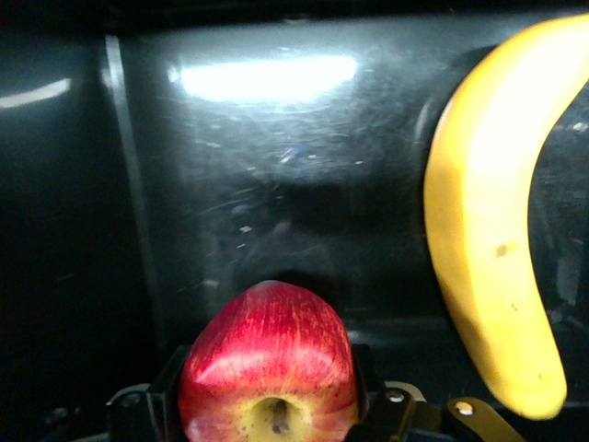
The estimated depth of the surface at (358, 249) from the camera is 184 mm.
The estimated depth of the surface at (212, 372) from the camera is 120 mm.
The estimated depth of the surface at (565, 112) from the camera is 165 mm.
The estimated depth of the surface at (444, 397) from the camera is 203 mm.
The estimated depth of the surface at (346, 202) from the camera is 178 mm.
